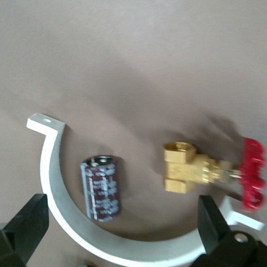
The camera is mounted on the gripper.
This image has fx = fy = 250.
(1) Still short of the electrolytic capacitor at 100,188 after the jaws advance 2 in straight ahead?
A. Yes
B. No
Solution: B. No
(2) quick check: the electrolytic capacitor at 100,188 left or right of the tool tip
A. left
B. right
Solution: A. left
